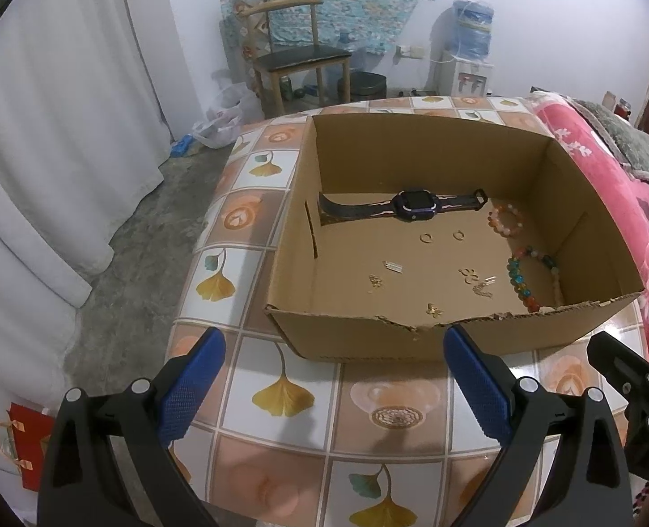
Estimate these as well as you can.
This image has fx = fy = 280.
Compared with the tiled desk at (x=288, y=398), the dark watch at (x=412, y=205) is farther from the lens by 85 mm.
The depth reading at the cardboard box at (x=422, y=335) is 149 mm.
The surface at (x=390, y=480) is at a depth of 164 mm.
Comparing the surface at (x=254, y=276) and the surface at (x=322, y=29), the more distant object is the surface at (x=322, y=29).
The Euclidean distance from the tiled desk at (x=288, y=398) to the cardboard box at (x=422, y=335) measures 132 mm.
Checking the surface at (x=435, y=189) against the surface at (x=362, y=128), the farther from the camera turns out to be the surface at (x=435, y=189).
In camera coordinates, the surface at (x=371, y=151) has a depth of 287 mm.
